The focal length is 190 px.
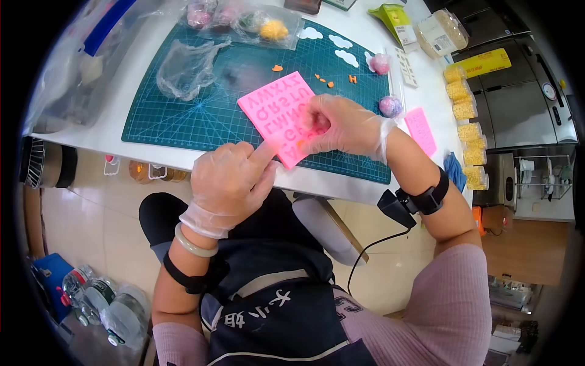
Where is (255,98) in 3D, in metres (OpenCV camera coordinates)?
(-0.064, -0.121, 0.226)

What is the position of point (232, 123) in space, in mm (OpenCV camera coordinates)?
(-92, -83, 220)

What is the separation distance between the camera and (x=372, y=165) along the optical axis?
1.012 feet

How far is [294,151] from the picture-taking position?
0.796 feet

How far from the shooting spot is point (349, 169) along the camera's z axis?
28.7cm

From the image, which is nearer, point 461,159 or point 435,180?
point 435,180

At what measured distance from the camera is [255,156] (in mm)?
191

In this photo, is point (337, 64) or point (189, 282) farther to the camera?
point (337, 64)

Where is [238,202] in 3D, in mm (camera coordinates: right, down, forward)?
(-65, 15, 181)

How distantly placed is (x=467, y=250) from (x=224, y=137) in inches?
13.86

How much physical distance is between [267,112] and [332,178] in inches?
5.24

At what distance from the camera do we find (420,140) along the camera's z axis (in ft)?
1.234

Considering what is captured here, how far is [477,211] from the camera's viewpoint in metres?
1.125

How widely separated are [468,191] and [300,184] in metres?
0.775

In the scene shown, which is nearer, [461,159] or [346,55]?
[346,55]

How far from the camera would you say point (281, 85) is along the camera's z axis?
0.239m

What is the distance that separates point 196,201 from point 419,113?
497mm

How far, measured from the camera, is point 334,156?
0.910ft

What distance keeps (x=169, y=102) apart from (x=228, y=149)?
0.414ft

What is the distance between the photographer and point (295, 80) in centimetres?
24.7

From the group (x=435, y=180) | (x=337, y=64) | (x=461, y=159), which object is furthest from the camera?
(x=461, y=159)

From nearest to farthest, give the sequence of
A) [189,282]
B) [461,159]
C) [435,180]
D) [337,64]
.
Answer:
[435,180] < [189,282] < [337,64] < [461,159]

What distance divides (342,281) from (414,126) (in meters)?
0.986
